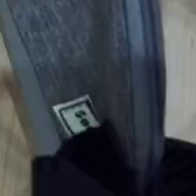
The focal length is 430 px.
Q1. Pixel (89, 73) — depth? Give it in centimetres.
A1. 19.6cm

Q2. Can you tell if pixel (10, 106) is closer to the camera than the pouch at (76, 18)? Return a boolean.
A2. false

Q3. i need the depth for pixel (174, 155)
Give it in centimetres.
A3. 17.5cm

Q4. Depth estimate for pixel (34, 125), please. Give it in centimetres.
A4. 22.4cm

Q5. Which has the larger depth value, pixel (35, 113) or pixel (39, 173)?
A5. pixel (35, 113)

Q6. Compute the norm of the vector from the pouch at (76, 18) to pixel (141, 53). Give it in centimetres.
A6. 3.8cm

